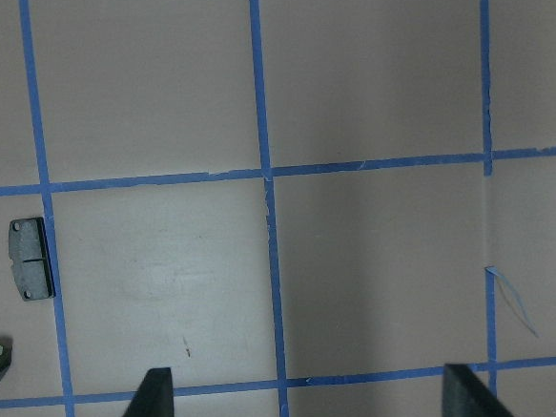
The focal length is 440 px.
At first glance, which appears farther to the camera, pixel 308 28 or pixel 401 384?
pixel 401 384

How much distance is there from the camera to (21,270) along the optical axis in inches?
18.41

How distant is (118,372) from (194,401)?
90 millimetres

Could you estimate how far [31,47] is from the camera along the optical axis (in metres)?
0.459

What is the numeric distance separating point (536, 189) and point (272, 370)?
35.7 cm

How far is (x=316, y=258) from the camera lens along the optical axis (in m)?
0.488

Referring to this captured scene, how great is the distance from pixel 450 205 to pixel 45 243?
17.42 inches

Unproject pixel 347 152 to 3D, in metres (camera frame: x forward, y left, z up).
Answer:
(0.480, -0.075, 0.061)

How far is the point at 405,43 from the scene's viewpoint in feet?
1.552

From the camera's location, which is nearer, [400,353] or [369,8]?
[369,8]

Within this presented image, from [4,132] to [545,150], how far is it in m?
0.584

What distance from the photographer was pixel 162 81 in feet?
1.532

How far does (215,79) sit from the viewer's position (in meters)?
0.469

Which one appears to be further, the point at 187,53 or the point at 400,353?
the point at 400,353

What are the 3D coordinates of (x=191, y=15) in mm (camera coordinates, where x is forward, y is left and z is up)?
(463, 91, 202)

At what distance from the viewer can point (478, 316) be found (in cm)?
50.0

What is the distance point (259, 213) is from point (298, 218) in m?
0.042

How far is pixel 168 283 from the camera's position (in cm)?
48.4

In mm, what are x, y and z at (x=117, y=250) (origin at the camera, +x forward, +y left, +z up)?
(479, 175, -46)

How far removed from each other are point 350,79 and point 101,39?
0.265 metres

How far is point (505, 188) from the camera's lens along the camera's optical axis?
0.489 meters
